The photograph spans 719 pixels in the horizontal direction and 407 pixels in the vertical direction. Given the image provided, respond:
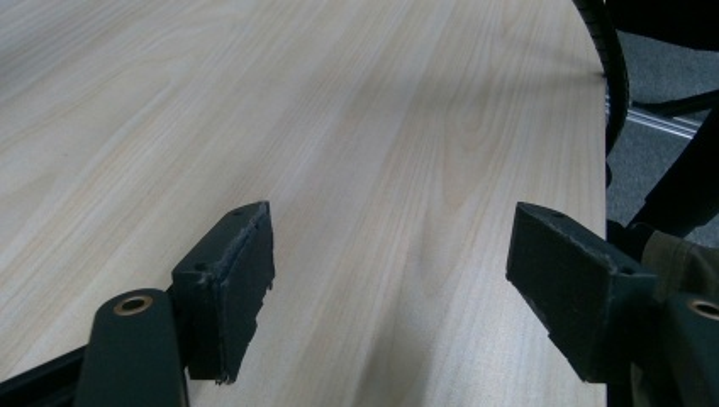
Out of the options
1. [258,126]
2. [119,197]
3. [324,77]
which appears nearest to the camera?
[119,197]

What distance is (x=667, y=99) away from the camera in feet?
4.10

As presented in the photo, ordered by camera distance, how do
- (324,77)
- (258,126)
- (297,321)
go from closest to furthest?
1. (297,321)
2. (258,126)
3. (324,77)

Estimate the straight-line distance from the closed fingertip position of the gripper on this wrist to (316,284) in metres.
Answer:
0.05

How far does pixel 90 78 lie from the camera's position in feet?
0.64

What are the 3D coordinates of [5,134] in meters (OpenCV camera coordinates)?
(-0.165, -0.032, 0.171)

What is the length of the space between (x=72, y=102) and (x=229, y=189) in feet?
0.33

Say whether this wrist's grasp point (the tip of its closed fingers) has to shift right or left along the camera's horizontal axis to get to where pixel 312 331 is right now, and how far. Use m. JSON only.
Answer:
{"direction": "left", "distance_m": 0.027}

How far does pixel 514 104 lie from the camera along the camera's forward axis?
21.0 cm

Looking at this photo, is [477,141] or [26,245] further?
[477,141]

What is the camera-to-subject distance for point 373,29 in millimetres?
239

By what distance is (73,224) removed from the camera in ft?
0.49

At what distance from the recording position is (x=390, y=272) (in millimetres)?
150

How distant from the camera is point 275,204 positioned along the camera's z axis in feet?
0.53

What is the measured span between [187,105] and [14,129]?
0.08 meters

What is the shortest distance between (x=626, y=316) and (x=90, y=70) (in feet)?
0.83

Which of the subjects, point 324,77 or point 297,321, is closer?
point 297,321

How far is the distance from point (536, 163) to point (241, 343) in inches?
6.57

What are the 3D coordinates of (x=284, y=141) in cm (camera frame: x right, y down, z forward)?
(-3.7, -3.1, 18.2)

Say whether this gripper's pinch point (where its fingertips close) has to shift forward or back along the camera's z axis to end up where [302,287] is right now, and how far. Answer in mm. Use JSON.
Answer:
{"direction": "forward", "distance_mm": 30}

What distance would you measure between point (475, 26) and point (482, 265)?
0.584 ft

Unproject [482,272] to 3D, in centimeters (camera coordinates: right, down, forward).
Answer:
(5.1, 2.8, 15.3)

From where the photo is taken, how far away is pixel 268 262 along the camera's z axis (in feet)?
0.32

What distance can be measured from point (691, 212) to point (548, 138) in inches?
11.11

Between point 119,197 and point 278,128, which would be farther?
point 278,128

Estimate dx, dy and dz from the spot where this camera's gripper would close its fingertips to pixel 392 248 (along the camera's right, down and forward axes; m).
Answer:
(0.004, 0.011, 0.042)

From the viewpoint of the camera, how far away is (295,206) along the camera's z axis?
0.16 m
